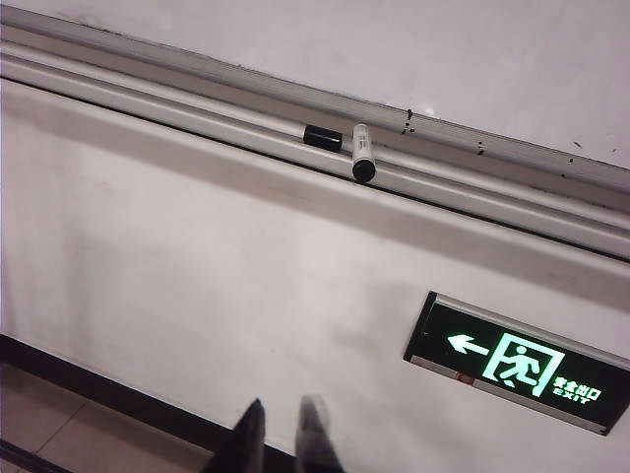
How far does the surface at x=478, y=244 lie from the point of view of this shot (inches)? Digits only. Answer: 29.0
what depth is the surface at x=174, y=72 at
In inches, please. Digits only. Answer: 16.6
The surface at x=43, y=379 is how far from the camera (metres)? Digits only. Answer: 1.257
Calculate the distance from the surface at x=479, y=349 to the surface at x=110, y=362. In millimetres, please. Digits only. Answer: 896
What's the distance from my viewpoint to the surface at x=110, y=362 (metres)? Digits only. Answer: 1.146
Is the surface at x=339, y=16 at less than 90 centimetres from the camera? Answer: Yes
